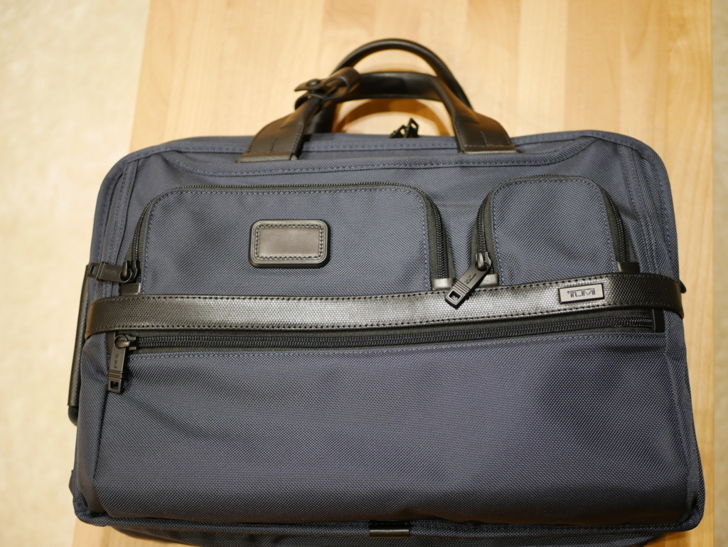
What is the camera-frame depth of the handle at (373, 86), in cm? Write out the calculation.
Opposite edges: (239, 158), (514, 147)
True size across the line of sight: about 19.8 cm
Apparent size = sqrt((514 - 239)^2 + (158 - 147)^2) = 275 px
Focal length: about 1050 px
Distance from the camera = focal length * true size / apparent size = 1050 * 19.8 / 275 = 75.6 cm
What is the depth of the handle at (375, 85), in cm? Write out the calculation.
Opposite edges: (238, 159), (515, 148)
True size across the line of sight: about 20.8 cm
Apparent size = sqrt((515 - 238)^2 + (159 - 148)^2) = 277 px
Distance from the camera = focal length * true size / apparent size = 1050 * 20.8 / 277 = 78.8 cm
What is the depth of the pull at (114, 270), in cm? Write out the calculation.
Opposite edges: (85, 274), (138, 270)
True size across the line of sight: about 3.8 cm
Apparent size = sqrt((138 - 85)^2 + (274 - 270)^2) = 53 px
Distance from the camera = focal length * true size / apparent size = 1050 * 3.8 / 53 = 75.3 cm
